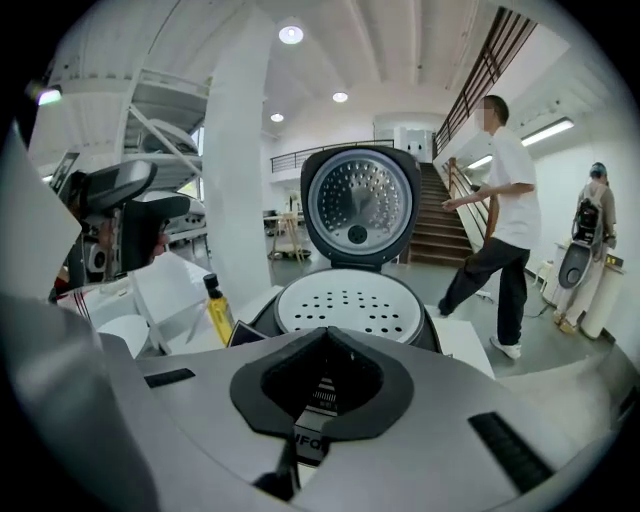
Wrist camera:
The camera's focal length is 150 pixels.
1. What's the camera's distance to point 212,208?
About 0.63 metres.
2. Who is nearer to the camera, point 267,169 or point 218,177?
Point 218,177.
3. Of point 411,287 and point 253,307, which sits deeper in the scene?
Point 411,287.
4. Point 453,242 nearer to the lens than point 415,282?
No.
